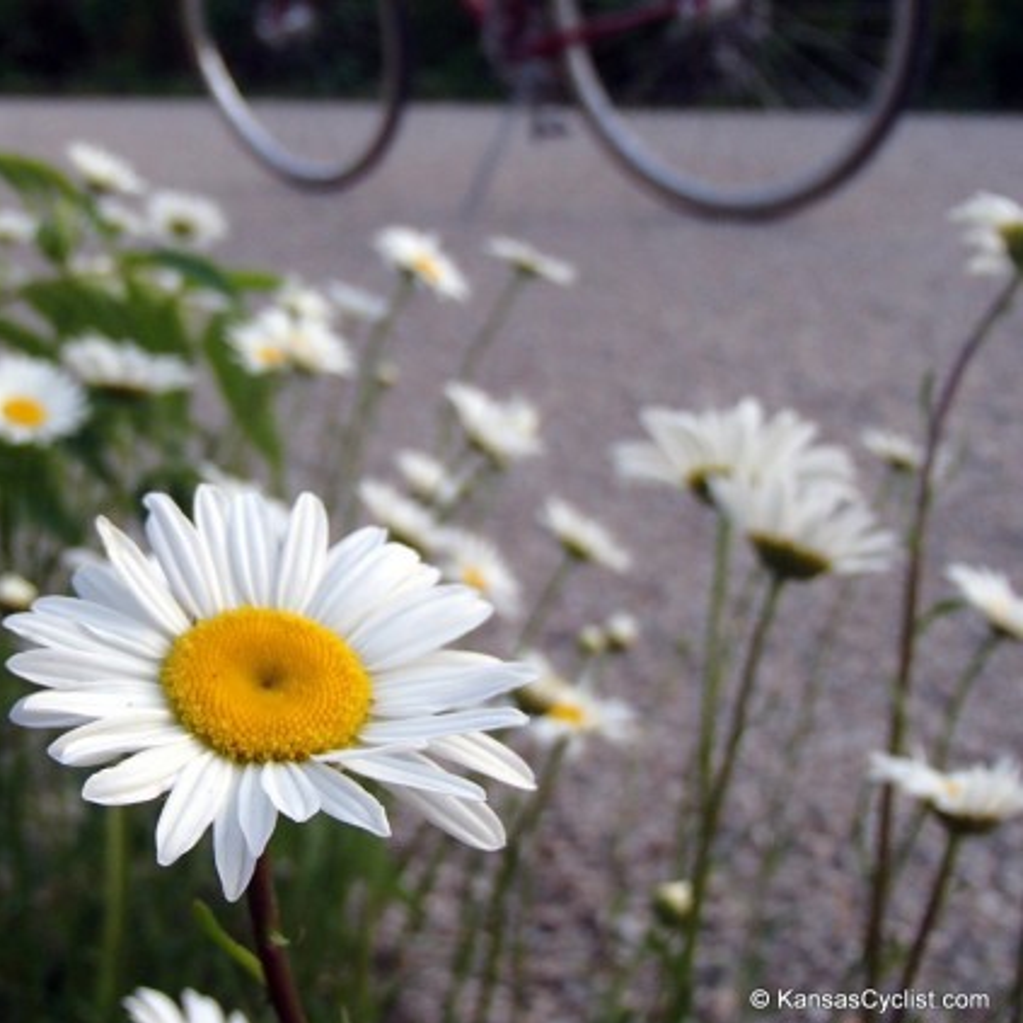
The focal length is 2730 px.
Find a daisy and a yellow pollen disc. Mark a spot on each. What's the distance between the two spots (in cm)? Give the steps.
Daisy: at (269, 680), depth ≈ 26.2 cm
Yellow pollen disc: at (267, 685), depth ≈ 26.1 cm
Offset across the image ≈ 0.0 cm
Depth offset = 26.2 - 26.1 = 0.1 cm
Total distance = √(offset across the image² + depth offset²) = √(0.0² + 0.1²) = 0.1 cm
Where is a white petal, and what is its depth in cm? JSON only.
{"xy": [141, 775], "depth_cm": 24.9}
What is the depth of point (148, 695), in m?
0.26
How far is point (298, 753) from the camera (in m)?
0.26
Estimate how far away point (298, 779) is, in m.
0.25
